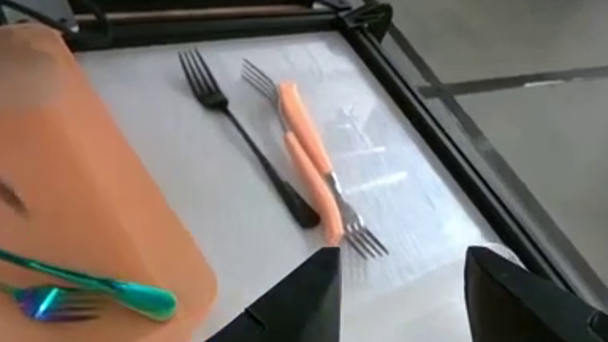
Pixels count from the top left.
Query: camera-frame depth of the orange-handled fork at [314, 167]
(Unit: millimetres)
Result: 449 millimetres
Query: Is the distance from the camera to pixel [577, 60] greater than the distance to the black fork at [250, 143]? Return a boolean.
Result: true
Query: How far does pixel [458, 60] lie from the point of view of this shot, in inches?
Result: 91.3 inches
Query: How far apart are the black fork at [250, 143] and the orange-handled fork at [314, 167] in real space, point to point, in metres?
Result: 0.059 metres
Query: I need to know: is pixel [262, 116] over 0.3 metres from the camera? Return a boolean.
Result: true
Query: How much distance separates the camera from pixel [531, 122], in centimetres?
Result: 214.6 centimetres
